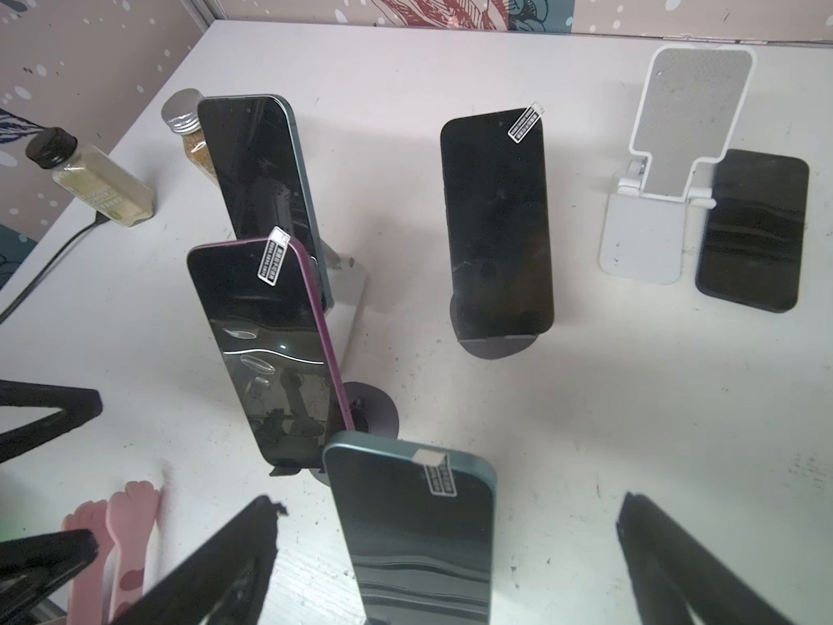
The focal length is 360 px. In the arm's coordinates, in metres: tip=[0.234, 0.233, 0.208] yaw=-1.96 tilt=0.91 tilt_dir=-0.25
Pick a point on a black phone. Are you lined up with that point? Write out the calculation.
Black phone: at (753, 235)
Spot straight below the gripper: (467, 505)
Gap right in the picture ~ 0.236 m
Gap up in the picture ~ 0.189 m
Picture right, in the arm's axes = (cos(yaw), sin(yaw)) = (cos(-1.96), sin(-1.96)) = (-0.379, -0.925)
Picture up, in the arm's axes = (-sin(yaw), cos(yaw)) = (0.925, -0.379)
Move = gap right * picture right + gap up * picture up = 0.236 * (-0.379, -0.925) + 0.189 * (0.925, -0.379) = (0.085, -0.290) m
Target = tip + move = (0.234, 0.233) + (0.085, -0.290) = (0.319, -0.057) m
Distance to move = sqrt(0.085**2 + (-0.290)**2) = 0.302 m
Lined up (within 0.02 m)? 0.302 >= 0.02, so no
